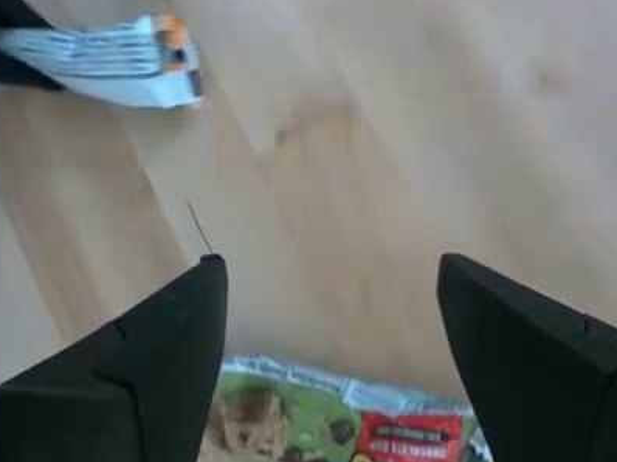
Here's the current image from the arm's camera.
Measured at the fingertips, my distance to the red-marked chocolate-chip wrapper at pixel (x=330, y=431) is 7.1 centimetres.
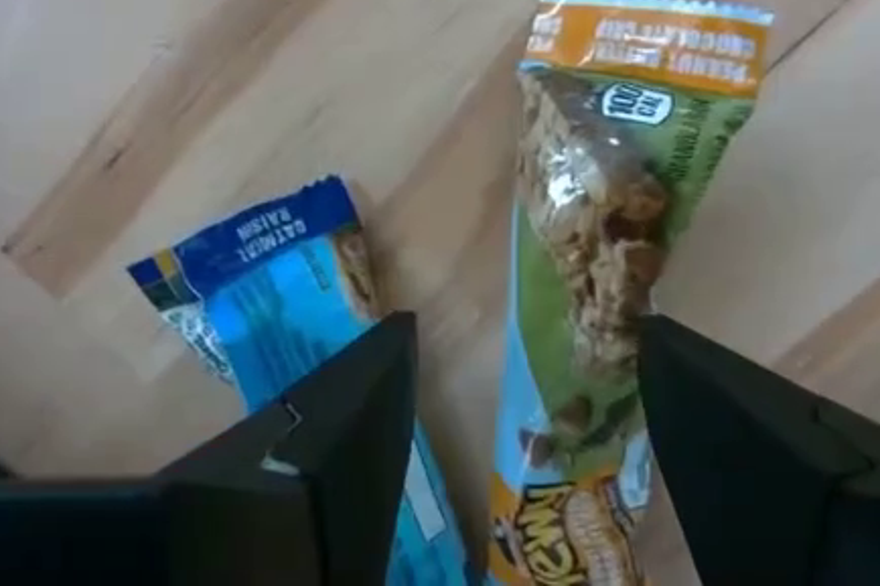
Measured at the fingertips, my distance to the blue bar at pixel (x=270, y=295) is 4.8 centimetres.
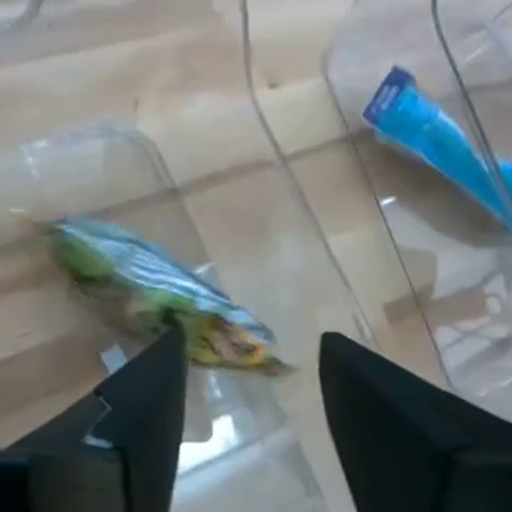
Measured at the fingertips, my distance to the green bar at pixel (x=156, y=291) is 10.2 centimetres.
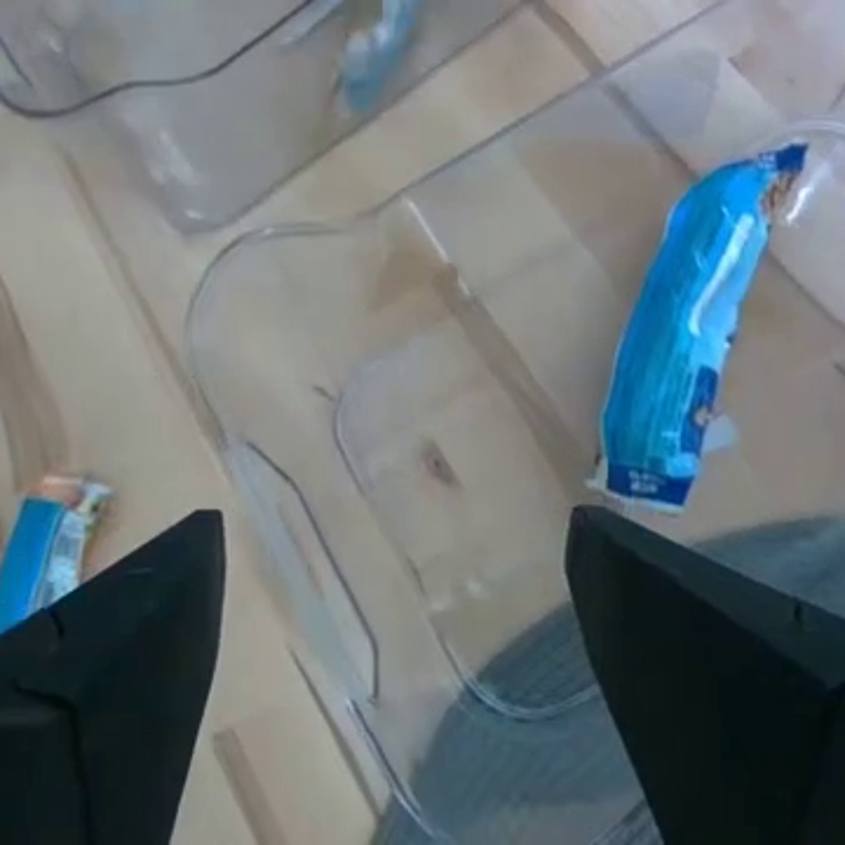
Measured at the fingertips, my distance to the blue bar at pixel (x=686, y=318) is 18.2 centimetres.
